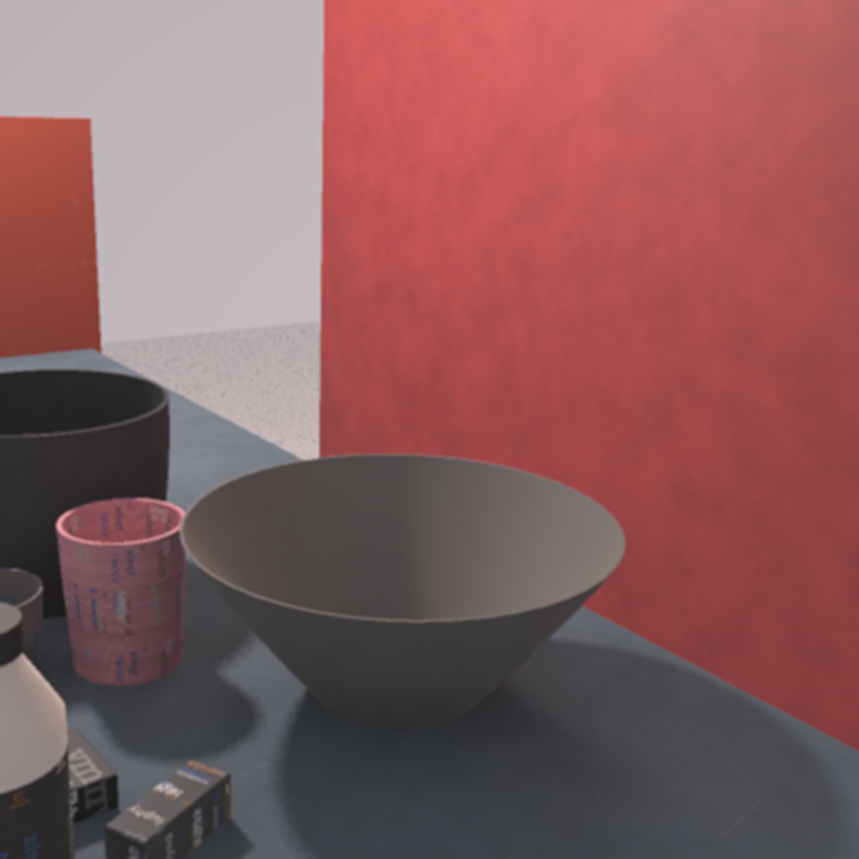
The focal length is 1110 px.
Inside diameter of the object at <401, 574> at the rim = 23cm
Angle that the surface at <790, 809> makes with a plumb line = 90°
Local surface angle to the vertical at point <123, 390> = 0°
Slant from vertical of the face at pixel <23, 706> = 30°
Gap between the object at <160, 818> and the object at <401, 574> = 6cm
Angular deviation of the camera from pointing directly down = 73°
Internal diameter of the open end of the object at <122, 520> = 7cm
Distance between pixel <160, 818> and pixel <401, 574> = 25cm
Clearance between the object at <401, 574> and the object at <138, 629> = 1cm
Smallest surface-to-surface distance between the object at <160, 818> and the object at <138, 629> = 12cm
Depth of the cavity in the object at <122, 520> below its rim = 8cm
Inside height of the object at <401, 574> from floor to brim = 9cm
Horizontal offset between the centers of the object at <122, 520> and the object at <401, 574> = 16cm
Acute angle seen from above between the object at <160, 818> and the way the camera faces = 27°
